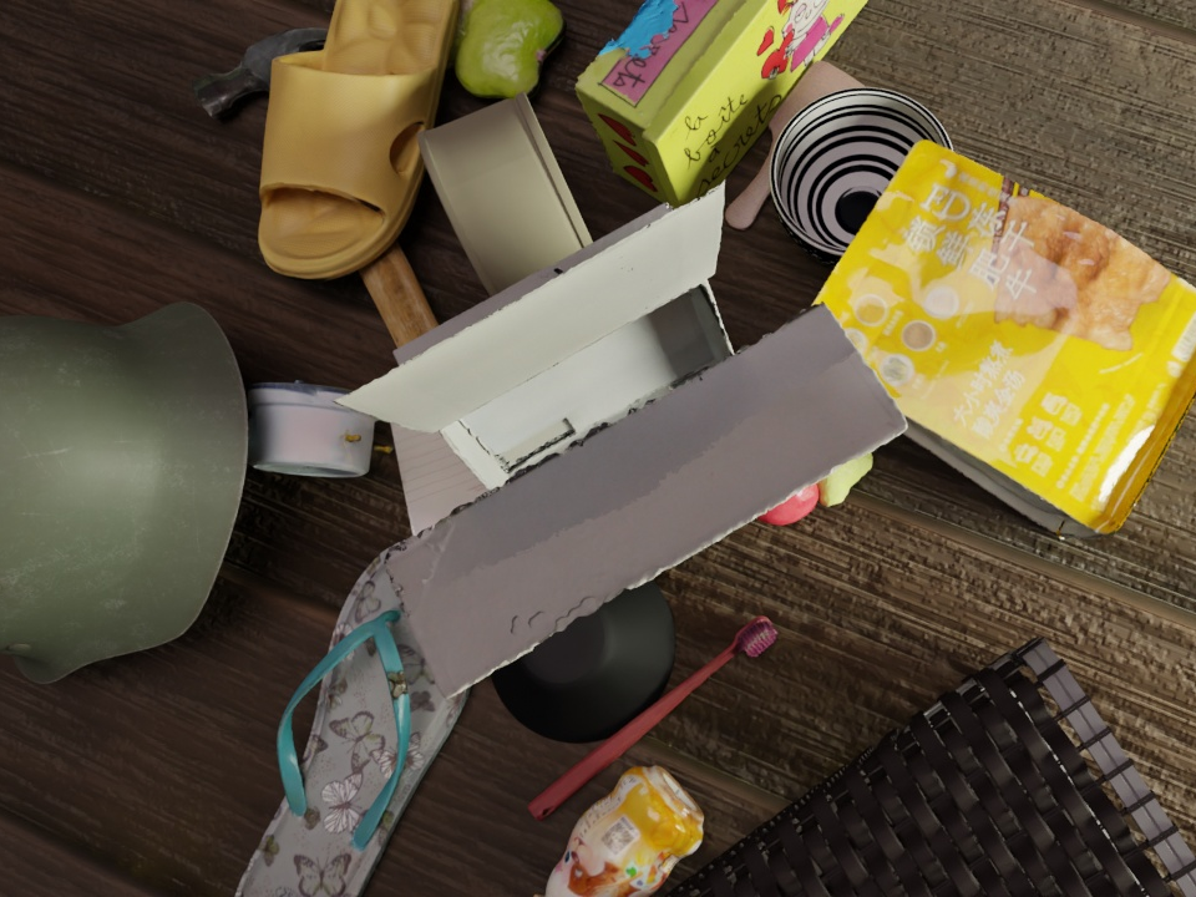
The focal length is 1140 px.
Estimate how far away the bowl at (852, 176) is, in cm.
76.5
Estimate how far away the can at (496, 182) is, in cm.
75.1
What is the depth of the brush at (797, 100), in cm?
80.8
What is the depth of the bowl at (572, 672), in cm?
71.7
